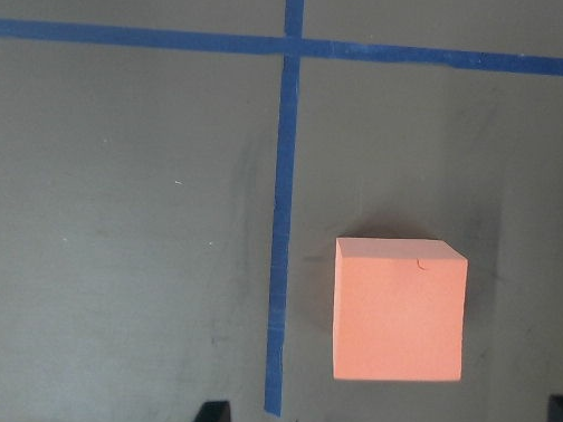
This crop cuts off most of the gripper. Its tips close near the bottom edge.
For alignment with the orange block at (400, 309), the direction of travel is right.
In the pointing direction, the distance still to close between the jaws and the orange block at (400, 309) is 8.8 cm.
